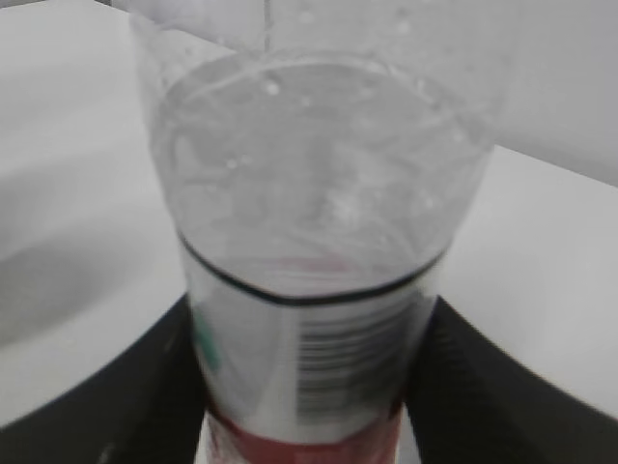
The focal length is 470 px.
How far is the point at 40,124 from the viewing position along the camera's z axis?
1.323 feet

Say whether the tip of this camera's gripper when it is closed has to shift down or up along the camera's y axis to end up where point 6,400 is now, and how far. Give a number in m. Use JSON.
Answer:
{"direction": "down", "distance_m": 0.049}

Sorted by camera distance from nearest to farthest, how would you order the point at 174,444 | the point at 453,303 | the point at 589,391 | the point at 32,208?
the point at 174,444, the point at 589,391, the point at 453,303, the point at 32,208

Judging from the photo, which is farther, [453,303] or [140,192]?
[140,192]

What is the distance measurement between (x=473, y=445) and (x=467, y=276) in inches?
7.44

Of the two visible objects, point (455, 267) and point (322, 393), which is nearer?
point (322, 393)

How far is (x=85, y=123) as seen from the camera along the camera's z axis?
405mm

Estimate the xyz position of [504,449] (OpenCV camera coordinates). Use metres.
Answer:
(0.025, 0.030, 0.062)

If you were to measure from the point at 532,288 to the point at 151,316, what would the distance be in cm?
19.2

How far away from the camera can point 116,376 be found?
78mm

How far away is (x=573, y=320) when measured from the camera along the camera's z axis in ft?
0.747

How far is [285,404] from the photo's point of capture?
85 mm

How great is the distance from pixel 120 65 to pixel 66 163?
22.1cm

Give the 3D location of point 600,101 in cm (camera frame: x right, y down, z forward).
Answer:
(20.8, -8.1, 34.4)

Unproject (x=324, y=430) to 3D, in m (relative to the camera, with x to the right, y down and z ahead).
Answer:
(0.003, 0.040, 0.088)

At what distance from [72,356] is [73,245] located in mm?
83

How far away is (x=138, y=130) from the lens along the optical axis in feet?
1.292

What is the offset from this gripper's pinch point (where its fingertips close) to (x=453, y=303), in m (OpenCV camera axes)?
(0.072, 0.019, 0.116)

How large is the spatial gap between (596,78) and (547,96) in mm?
36

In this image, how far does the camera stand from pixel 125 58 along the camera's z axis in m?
0.544

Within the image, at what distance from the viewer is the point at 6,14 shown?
0.713 m

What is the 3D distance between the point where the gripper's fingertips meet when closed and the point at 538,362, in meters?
0.138

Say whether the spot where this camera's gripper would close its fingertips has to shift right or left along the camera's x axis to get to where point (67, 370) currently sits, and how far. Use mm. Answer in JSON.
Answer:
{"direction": "left", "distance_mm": 102}

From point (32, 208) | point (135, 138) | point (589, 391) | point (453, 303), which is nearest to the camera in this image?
point (589, 391)

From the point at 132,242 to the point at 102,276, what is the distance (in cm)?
2.9

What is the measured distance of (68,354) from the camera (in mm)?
210

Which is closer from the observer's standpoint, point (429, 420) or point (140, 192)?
point (429, 420)
